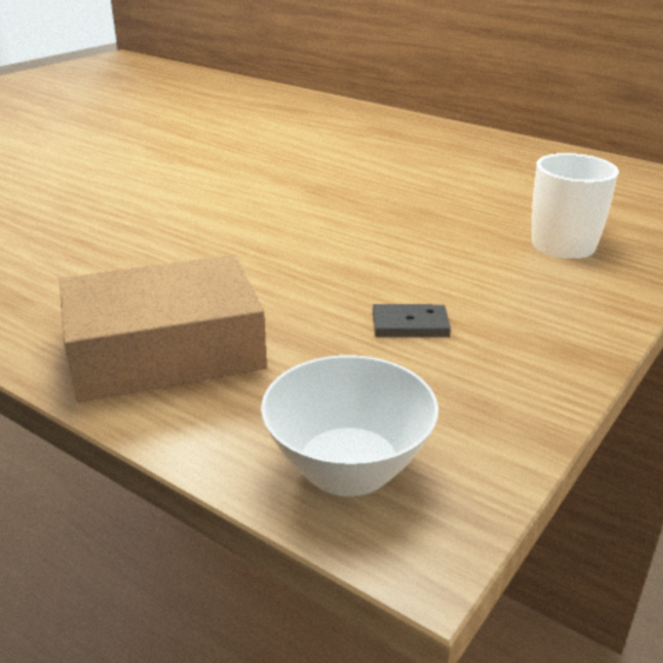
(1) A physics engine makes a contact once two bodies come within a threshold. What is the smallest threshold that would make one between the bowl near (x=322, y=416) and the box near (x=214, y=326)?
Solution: ~7.1 centimeters
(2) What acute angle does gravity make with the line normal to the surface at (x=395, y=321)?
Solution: ~1°
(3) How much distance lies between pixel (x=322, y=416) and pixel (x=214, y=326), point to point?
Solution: ~10.6 centimeters
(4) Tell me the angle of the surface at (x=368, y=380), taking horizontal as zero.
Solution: ~66°
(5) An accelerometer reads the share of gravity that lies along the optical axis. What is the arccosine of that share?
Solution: ~58°
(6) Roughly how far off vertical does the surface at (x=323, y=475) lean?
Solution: ~27°
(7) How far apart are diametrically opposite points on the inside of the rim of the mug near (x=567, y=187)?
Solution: ~7.1 centimeters
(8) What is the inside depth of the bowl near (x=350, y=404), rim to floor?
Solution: ~4.3 centimeters
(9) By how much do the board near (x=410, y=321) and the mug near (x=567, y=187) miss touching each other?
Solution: ~16.2 centimeters
